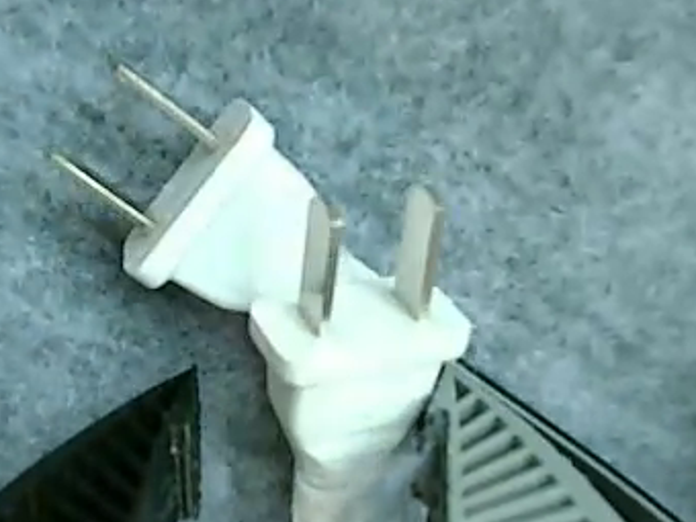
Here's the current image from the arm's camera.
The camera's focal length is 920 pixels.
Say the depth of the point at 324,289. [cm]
The point at 324,289 sits about 11.0 cm away.

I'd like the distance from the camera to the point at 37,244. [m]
Around 0.119 m.

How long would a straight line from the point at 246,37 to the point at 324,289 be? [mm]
Close to 33 mm.

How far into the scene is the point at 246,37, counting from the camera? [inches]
Roughly 4.5 in.

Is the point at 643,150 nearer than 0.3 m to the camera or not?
Yes

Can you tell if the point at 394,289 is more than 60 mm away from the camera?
Yes

